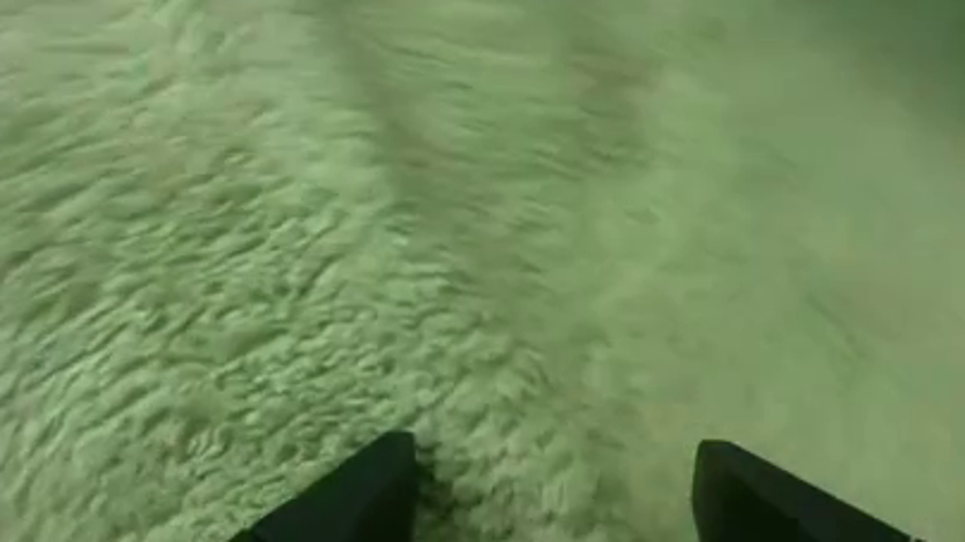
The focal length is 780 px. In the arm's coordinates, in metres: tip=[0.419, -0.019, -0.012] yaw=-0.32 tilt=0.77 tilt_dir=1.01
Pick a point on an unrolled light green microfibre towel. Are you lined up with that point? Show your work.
Unrolled light green microfibre towel: at (443, 218)
Where the gripper would land, going straight down: (569, 477)
Offset right in the image ≈ -0.019 m
Offset up in the image ≈ 0.039 m
Image right, in the arm's axes = (cos(yaw), sin(yaw)) = (cos(-0.32), sin(-0.32)) = (0.949, -0.315)
Image up, in the arm's axes = (-sin(yaw), cos(yaw)) = (0.315, 0.949)
Move = offset right · image right + offset up · image up = -0.019 · (0.949, -0.315) + 0.039 · (0.315, 0.949) = (-0.006, 0.043) m
Goal = tip + move = (0.419, -0.019) + (-0.006, 0.043) = (0.413, 0.024) m
Length of the move = √((-0.006)² + 0.043²) = 0.043 m
Lined up (within 0.02 m)? 0.043 ≥ 0.02, so no
